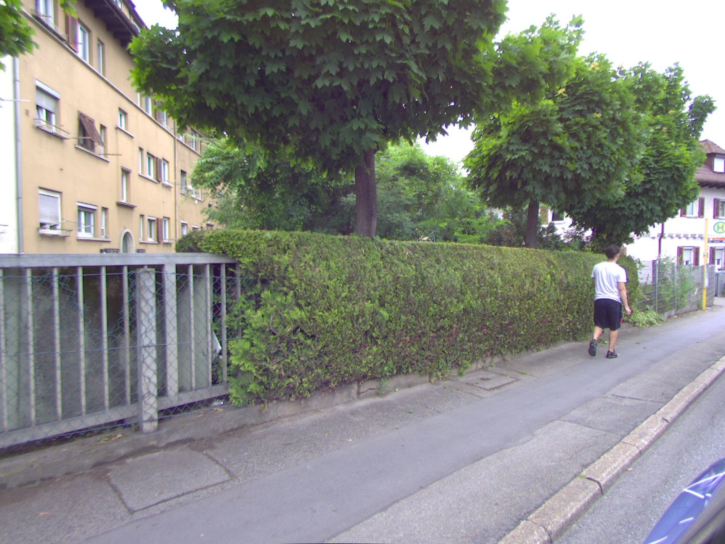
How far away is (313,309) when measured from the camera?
3874 millimetres

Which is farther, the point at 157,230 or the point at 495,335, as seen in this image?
the point at 157,230

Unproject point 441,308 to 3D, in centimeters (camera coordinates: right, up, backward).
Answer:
(91, -40, -527)

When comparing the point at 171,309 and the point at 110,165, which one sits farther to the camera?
the point at 110,165

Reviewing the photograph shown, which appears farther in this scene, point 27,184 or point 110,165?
point 110,165

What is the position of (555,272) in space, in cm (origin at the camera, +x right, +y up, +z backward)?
(307, 0, -738)

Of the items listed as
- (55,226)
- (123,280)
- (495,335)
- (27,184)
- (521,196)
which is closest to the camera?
(123,280)

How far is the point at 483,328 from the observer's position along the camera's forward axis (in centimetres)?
605

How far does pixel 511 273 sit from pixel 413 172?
7101mm

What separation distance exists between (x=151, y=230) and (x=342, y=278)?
2050cm

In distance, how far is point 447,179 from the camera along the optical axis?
42.0 feet

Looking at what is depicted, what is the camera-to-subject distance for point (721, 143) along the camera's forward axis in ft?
96.9

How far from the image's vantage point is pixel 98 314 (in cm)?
300

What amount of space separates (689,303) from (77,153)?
2130 cm

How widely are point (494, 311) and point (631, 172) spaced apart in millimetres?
4183

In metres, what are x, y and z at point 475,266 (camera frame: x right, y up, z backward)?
(1.43, 0.07, -5.82)

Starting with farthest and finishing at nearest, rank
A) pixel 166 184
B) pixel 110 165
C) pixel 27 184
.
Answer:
pixel 166 184, pixel 110 165, pixel 27 184

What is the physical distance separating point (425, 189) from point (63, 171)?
11199 millimetres

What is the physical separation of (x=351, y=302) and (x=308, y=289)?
50 centimetres

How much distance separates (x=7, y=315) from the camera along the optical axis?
254 centimetres

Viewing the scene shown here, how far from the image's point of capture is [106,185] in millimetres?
16548

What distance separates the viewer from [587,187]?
7523 millimetres

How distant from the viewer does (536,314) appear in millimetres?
6965
